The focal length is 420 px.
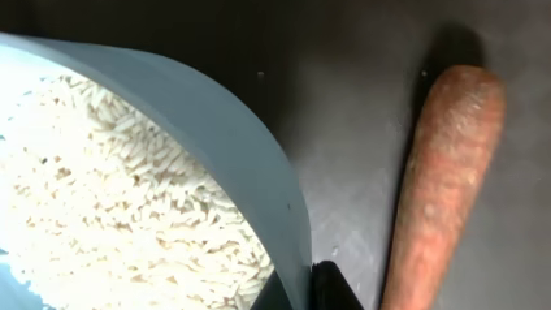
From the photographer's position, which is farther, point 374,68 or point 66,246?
point 374,68

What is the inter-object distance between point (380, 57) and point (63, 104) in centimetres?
10.5

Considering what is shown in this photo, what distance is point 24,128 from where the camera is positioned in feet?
0.384

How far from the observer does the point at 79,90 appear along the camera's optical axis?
11.1 centimetres

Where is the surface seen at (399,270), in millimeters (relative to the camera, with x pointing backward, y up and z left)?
(-158, -43, -47)

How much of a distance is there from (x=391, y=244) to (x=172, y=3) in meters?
0.128

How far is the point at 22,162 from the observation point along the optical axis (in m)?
0.121

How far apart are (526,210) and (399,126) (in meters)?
0.063

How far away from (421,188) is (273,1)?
0.277 ft

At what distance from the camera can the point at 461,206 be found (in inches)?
5.57

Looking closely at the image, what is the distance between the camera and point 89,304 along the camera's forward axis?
131 mm

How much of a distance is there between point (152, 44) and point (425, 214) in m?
0.117

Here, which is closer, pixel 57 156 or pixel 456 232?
pixel 57 156

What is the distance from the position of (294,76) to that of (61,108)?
0.260 feet

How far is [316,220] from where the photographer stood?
0.570 feet

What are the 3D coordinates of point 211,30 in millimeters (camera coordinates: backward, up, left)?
(-156, 46, 24)

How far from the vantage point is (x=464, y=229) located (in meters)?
0.169

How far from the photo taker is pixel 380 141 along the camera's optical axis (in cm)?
16.2

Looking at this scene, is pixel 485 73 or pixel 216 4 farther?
pixel 216 4

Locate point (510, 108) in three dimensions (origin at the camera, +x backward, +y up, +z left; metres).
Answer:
(-0.153, 0.017, -0.089)

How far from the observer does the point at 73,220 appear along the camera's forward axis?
0.408ft
